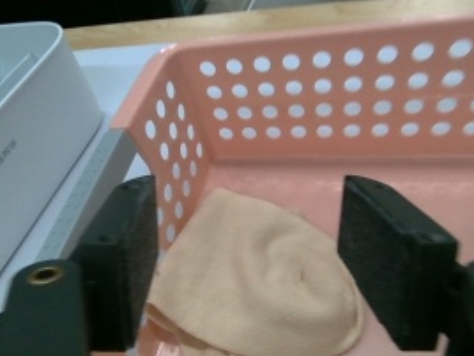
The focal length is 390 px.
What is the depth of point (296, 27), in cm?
37.4
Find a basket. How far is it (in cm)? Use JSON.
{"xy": [439, 105], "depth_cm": 19.3}
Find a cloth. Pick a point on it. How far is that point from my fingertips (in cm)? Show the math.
Where the fingertips would meet: at (248, 206), depth ≈ 11.2 cm
Cloth: at (257, 300), depth ≈ 17.3 cm
Forward = object depth - fingertip depth = 17.3 - 11.2 = 6.1 cm
Right of the fingertips ≈ 0.9 cm
Down from the fingertips ≈ 4.6 cm
Distance = √(forward² + right² + down²) = √(6.1² + 0.9² + 4.6²) = 7.7 cm
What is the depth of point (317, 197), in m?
0.219
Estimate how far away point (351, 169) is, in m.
0.225
